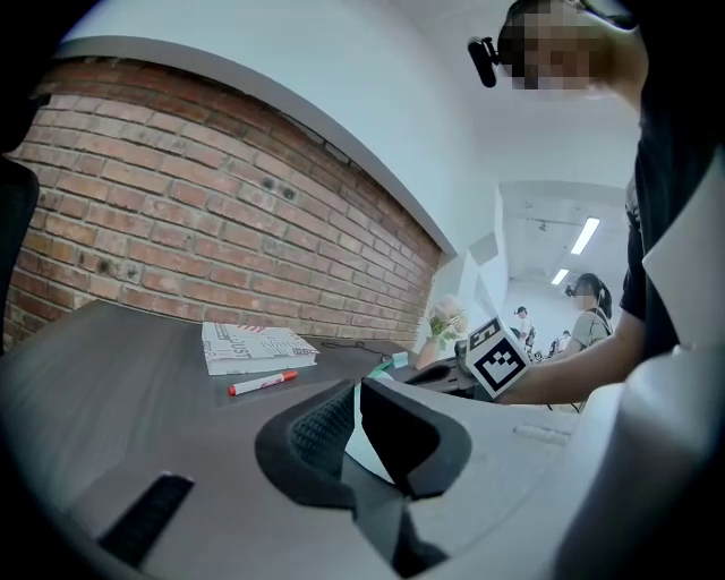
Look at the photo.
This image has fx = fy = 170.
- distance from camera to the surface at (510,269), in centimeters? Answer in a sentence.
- The distance from the camera to the surface at (510,269) is 362.3 centimeters.
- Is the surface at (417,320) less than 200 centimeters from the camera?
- yes
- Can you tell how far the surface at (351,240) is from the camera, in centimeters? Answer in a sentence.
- Measured from the camera, the surface at (351,240) is 67.8 centimeters away.
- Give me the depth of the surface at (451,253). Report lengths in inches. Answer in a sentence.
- From the viewpoint of this photo, the surface at (451,253) is 44.4 inches away.
